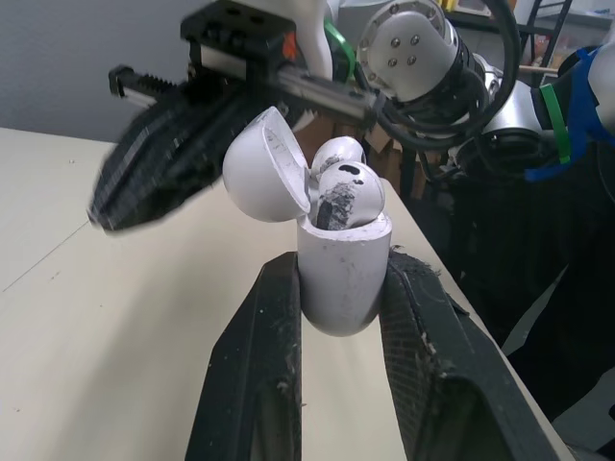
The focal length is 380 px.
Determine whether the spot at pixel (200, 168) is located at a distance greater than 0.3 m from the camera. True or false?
false

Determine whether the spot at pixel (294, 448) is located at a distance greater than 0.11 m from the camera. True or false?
false

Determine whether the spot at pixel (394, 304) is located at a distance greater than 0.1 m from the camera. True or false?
false

